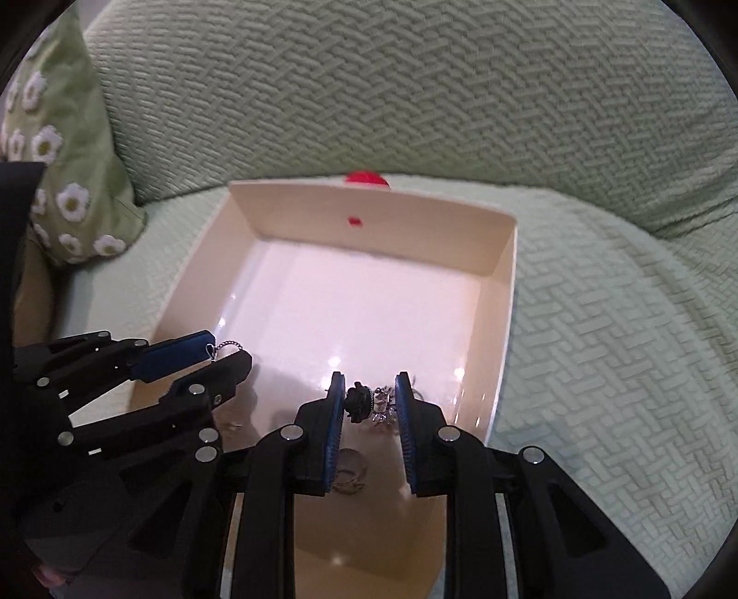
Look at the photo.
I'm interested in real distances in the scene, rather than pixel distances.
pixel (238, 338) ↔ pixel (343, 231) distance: 0.10 m
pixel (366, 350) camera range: 0.16 m
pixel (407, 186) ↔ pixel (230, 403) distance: 0.20 m
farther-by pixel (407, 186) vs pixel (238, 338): 0.04 m
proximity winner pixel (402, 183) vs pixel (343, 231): pixel (343, 231)
